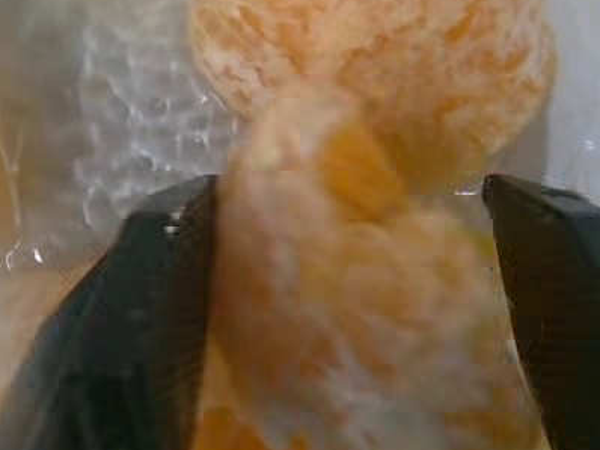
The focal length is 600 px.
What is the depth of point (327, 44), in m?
0.10
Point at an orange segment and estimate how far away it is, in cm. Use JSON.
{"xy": [362, 320], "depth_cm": 7.6}
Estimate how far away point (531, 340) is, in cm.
8.2
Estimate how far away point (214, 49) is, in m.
0.10
